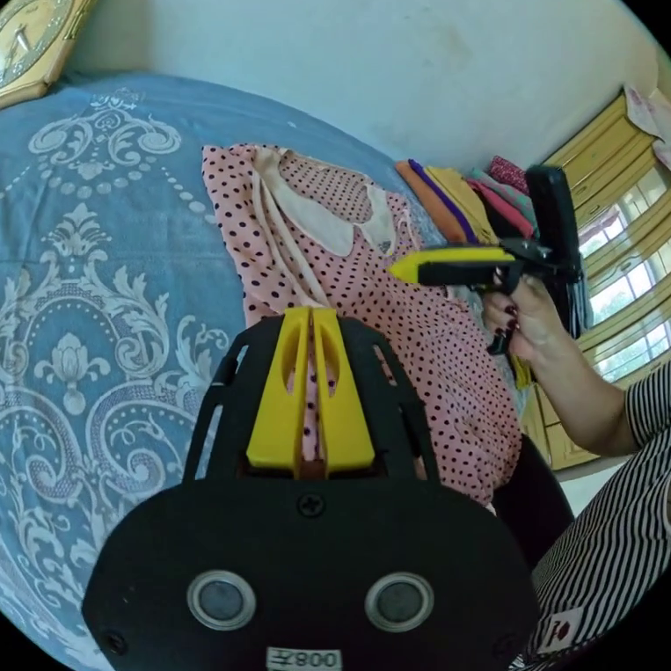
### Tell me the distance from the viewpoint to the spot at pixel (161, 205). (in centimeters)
23.8

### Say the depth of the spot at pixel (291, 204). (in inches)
14.1

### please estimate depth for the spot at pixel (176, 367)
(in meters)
0.200

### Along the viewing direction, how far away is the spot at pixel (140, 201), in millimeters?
220

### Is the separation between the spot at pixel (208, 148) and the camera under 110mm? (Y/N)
N

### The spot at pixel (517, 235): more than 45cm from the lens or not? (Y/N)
Y

